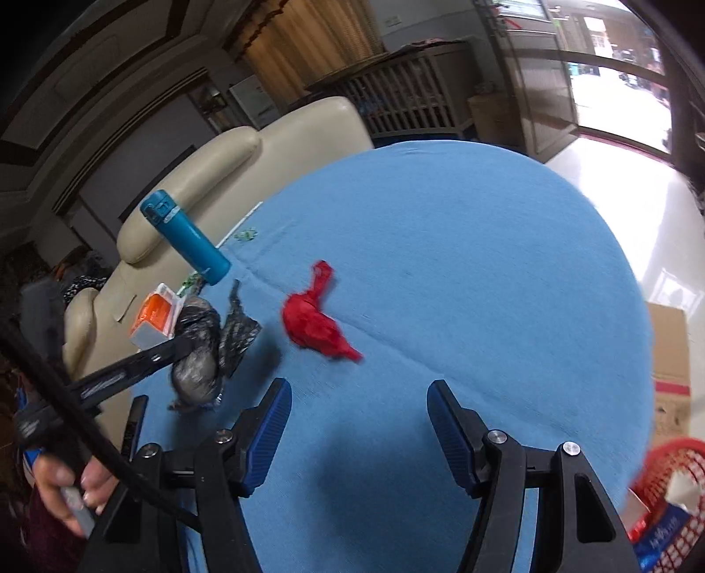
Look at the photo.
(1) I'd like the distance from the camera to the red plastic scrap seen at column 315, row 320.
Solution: 25 centimeters
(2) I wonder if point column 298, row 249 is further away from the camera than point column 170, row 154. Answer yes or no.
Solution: no
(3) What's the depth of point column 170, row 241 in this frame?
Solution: 41 centimeters
